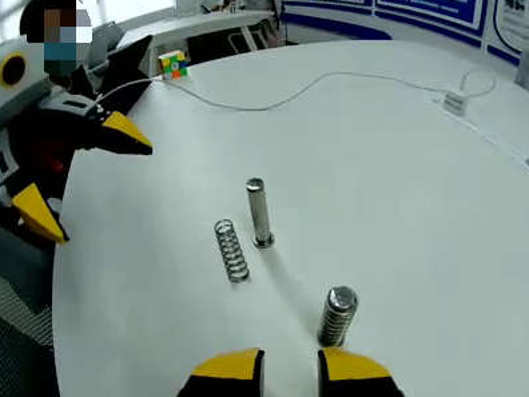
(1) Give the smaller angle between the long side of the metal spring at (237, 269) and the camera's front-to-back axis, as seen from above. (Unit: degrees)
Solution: 14 deg.
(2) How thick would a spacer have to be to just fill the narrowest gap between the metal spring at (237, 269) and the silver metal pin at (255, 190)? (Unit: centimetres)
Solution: 1.0 cm.
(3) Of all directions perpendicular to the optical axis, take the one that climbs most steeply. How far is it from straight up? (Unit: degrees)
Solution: 42 deg.
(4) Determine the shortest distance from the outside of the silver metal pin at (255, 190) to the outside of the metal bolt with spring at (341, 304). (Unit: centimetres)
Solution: 8.0 cm.
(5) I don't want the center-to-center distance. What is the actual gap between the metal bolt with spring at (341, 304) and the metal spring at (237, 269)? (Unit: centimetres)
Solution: 6.6 cm.
